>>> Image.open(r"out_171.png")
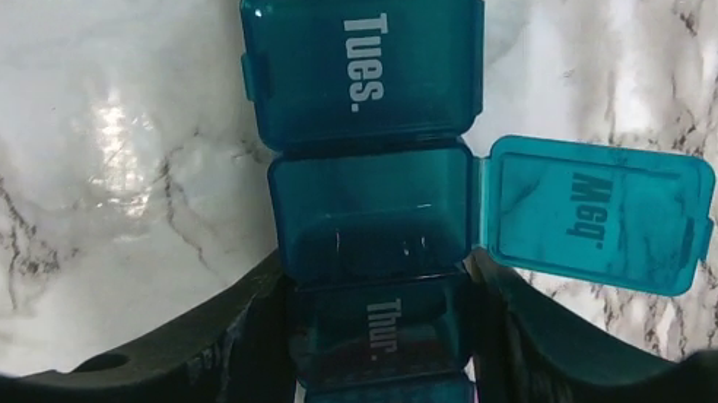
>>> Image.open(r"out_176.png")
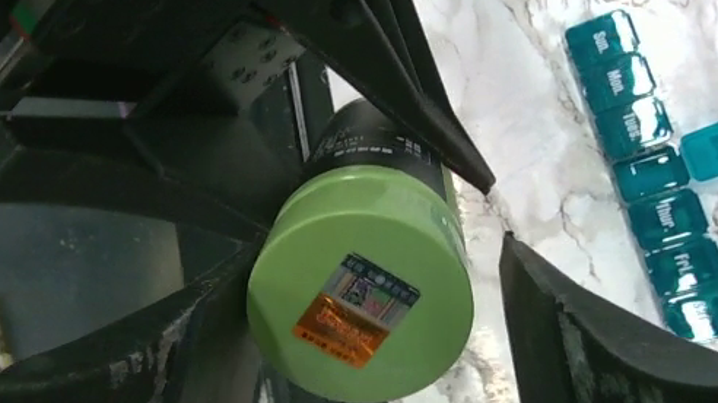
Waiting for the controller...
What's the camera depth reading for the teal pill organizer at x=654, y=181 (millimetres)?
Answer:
about 335 mm
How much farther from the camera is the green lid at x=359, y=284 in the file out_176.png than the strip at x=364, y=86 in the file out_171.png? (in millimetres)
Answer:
22 mm
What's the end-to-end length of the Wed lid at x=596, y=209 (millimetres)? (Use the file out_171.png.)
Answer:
about 40 mm
